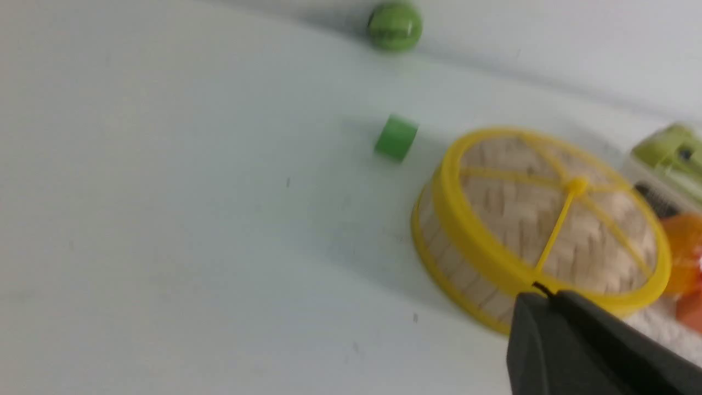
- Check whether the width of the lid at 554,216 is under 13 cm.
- nope
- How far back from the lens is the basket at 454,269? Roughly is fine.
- Somewhere near 41 cm.
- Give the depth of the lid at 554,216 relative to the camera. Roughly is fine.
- Roughly 41 cm.
